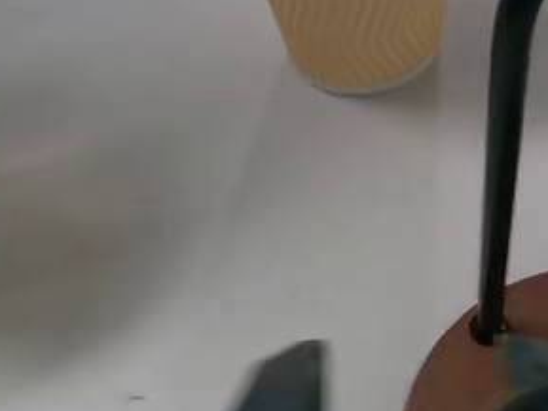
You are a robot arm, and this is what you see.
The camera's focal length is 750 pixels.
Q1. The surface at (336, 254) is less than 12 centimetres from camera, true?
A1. no

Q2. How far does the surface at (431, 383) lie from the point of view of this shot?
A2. Maybe 18.7 centimetres.

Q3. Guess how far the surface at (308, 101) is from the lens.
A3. Roughly 25.6 centimetres.

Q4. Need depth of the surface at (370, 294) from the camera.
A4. I'd say 20.7 centimetres.

